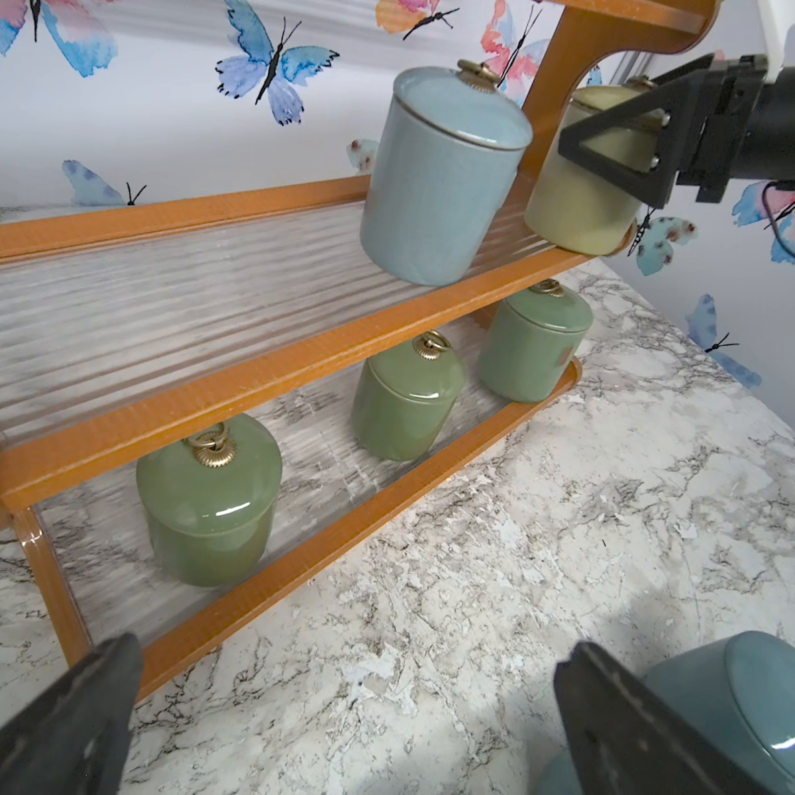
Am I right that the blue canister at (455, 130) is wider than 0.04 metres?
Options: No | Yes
Yes
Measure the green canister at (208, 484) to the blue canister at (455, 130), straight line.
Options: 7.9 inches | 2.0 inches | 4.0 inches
7.9 inches
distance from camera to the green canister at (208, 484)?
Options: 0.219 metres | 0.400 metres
0.219 metres
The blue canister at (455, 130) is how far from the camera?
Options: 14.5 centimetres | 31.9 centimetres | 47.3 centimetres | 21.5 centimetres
21.5 centimetres
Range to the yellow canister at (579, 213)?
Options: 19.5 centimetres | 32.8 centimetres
32.8 centimetres
